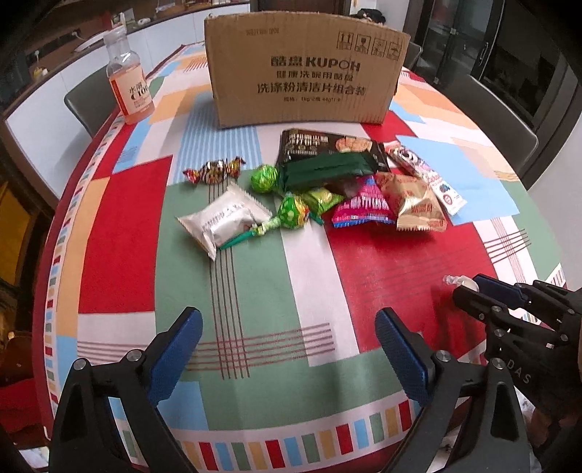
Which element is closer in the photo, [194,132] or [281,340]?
[281,340]

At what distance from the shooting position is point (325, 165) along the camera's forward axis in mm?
184

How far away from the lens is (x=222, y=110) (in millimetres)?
223

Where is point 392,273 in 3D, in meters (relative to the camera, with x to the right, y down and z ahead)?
(0.086, 0.021, 0.170)

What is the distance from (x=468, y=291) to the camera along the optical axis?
12.8cm

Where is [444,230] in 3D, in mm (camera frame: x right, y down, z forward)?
(149, -16, 175)

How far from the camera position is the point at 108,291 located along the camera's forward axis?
15.1 centimetres

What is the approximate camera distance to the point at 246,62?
0.172m

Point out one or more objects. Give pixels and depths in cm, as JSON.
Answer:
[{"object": "dark green packet", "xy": [324, 169], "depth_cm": 18.3}, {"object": "pink packet", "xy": [364, 207], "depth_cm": 16.9}, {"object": "cardboard box", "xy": [306, 73], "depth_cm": 19.5}, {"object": "round table", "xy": [120, 233], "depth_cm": 17.9}, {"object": "silver-white pouch", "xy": [222, 222], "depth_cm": 15.8}, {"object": "dark biscuit pack", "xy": [327, 146], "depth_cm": 21.7}]

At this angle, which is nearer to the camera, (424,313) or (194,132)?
(424,313)

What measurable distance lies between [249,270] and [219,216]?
1.83 inches

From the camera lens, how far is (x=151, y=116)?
28.8 centimetres

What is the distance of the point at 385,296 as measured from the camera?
0.161 metres

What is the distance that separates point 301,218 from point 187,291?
0.105 meters

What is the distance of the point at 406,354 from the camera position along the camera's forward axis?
7.5cm

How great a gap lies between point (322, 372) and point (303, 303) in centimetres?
5.2

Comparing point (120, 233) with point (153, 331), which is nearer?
point (153, 331)

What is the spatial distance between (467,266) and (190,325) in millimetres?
245
